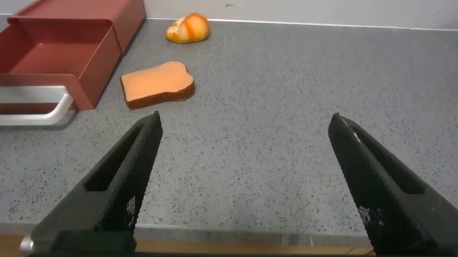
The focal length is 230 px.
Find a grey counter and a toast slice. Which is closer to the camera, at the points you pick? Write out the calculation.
Grey counter: pixel (286, 128), depth ≈ 35.0 cm
Toast slice: pixel (157, 82), depth ≈ 38.8 cm
Depths: 35.0 < 38.8
Closer to the camera: grey counter
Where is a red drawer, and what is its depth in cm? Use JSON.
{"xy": [54, 53], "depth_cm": 47.7}
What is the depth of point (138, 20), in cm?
56.0
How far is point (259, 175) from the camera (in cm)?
29.2
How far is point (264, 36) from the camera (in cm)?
56.6
